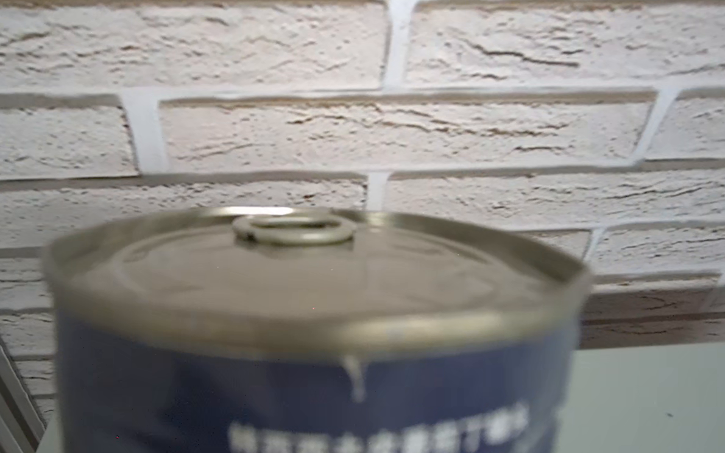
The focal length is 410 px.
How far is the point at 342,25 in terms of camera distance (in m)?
0.232

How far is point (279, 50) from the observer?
0.757 feet

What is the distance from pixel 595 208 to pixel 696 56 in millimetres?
98

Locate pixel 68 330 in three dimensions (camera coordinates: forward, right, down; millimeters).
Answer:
(46, -37, 12)

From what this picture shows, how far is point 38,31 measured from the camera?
19.7 cm

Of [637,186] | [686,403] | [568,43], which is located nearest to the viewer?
[686,403]

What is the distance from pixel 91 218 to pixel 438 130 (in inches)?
9.15

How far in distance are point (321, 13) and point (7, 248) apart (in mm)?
249

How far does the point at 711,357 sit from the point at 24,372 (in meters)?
0.456

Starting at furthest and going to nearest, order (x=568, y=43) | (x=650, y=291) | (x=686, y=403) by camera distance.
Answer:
(x=650, y=291) → (x=568, y=43) → (x=686, y=403)

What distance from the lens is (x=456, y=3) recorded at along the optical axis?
9.52 inches

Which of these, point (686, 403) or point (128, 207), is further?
point (128, 207)

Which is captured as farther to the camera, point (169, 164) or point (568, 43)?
point (568, 43)

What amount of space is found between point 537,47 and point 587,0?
2.9 cm

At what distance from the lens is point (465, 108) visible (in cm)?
27.3

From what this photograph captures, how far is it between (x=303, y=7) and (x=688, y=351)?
0.827 feet

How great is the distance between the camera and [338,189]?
281 millimetres

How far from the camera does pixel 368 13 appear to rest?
0.233m

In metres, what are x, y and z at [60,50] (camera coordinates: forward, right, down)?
(0.204, -0.161, -0.088)

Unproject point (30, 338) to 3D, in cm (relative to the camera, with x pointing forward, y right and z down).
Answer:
(28.3, -26.3, 8.3)

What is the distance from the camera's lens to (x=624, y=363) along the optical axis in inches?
8.40

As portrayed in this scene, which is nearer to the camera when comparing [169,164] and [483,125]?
[169,164]

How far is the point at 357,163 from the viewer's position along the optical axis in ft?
0.902
